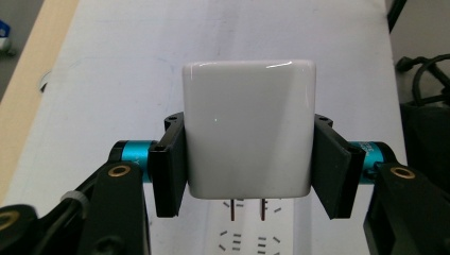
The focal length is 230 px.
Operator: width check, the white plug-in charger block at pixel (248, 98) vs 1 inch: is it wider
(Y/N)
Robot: Y
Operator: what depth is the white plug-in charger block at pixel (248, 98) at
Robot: 84 millimeters
